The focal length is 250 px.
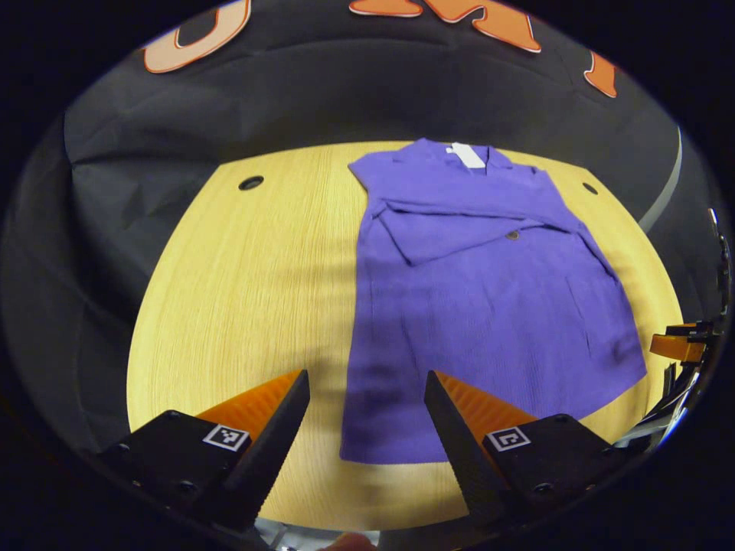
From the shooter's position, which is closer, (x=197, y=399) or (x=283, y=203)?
(x=197, y=399)

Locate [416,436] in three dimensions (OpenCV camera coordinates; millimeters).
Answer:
(47, 171, 179)

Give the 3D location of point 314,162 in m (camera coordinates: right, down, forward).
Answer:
(-0.112, -0.275, 0.465)

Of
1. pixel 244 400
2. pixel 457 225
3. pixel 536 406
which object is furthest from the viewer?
pixel 457 225

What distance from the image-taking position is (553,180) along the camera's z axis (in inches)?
16.73

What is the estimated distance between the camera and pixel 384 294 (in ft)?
0.888

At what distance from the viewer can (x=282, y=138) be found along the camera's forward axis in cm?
47.4

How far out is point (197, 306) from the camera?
28.6 cm

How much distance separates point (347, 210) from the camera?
366mm

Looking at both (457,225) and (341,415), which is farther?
(457,225)

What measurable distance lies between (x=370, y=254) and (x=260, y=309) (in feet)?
0.519

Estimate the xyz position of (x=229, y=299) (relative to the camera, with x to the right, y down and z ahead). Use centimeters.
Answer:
(-18.5, 3.6, 28.9)

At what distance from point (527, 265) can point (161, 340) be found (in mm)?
538

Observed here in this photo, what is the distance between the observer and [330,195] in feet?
1.284

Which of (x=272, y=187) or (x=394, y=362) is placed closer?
(x=394, y=362)

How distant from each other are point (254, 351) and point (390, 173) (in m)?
0.386

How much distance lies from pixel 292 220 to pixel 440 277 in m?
0.243

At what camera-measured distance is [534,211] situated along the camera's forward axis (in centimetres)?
33.6

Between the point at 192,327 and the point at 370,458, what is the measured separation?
288 mm

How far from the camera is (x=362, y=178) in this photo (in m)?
0.400

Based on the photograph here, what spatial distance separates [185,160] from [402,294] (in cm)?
67.1

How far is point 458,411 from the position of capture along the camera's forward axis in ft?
0.303

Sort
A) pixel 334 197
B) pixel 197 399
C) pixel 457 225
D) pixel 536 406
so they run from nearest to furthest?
pixel 536 406 → pixel 197 399 → pixel 457 225 → pixel 334 197
